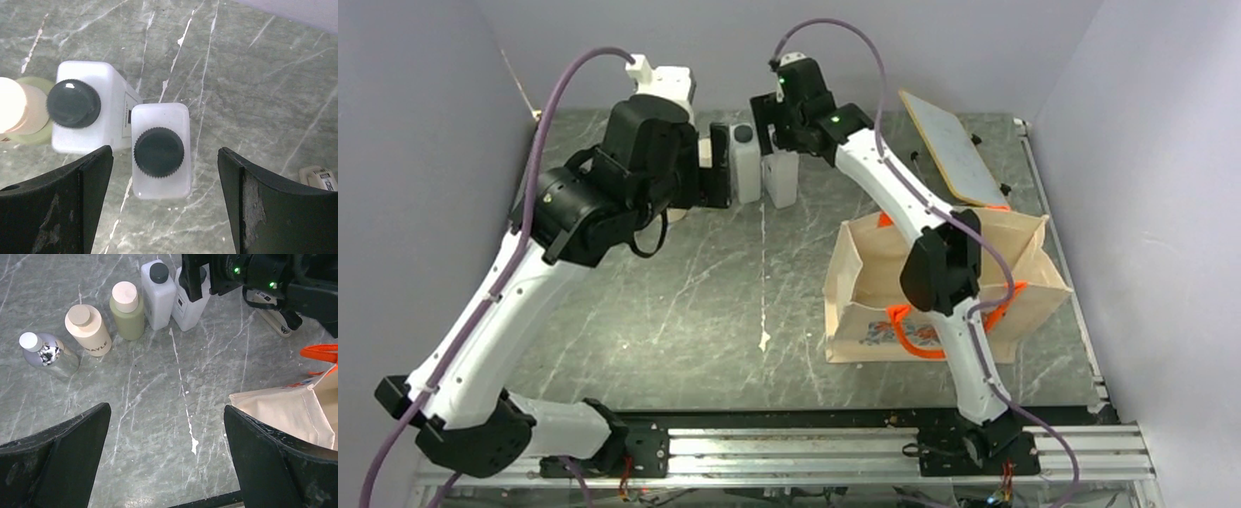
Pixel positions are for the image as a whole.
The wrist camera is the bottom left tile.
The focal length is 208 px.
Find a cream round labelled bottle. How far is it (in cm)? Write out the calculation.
Pixel: (87, 330)
Edges: (77, 341), (102, 318)
Span in the image = √((102 − 77)² + (341 − 318)²) = 34 px
Real span ≈ 6.9 cm
Depth = focal length × real span / span in the image = 208 × 6.9 / 34 = 42.2 cm
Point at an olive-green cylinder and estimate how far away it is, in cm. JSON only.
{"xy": [126, 312], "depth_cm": 40.9}
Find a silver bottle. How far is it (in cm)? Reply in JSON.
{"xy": [48, 354], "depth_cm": 38.4}
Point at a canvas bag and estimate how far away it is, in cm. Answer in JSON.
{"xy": [295, 412], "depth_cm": 32.5}
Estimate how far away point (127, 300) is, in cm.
38.3
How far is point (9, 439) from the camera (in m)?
0.462
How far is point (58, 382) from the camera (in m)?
0.495
